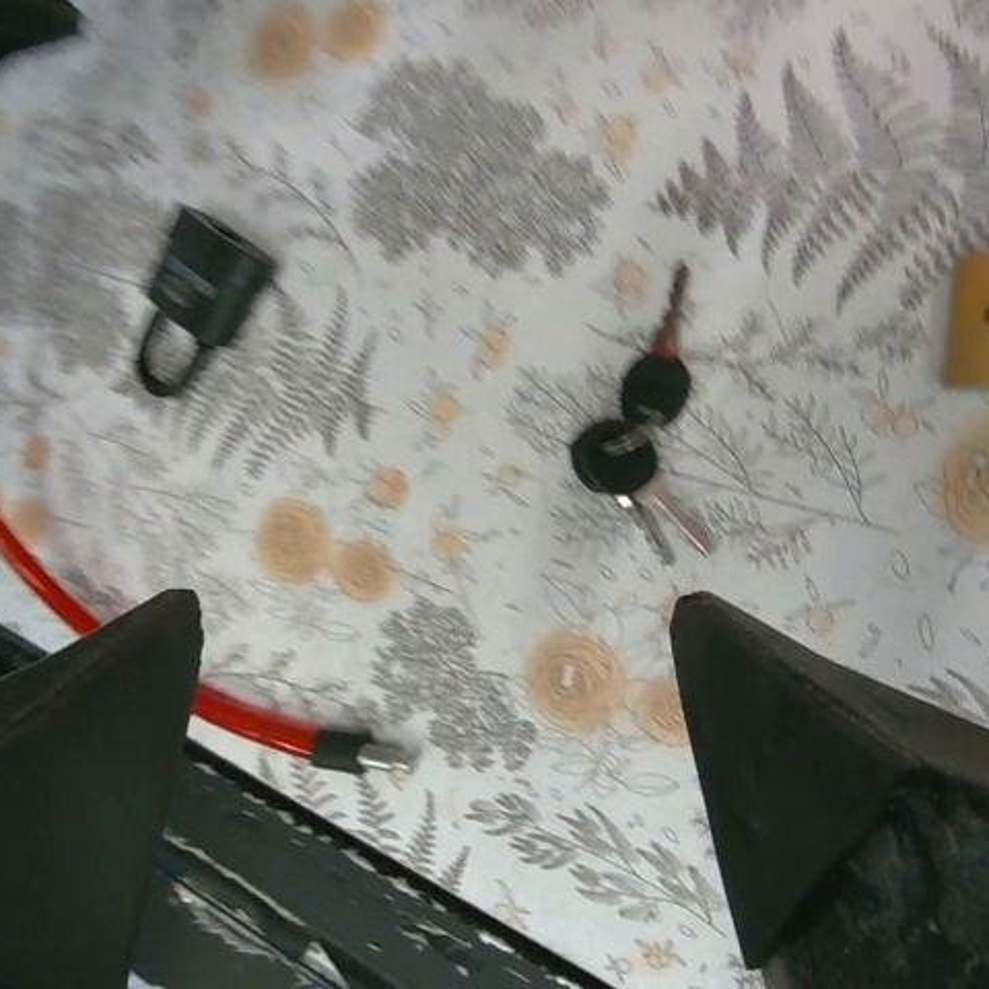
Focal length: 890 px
> After turning this image 90 degrees to the right, is the black padlock seen at column 211, row 277 in the bottom or top half?
top
> To bring the black padlock seen at column 211, row 277 within the gripper's grasp, should the gripper travel toward the camera image's right side?
no
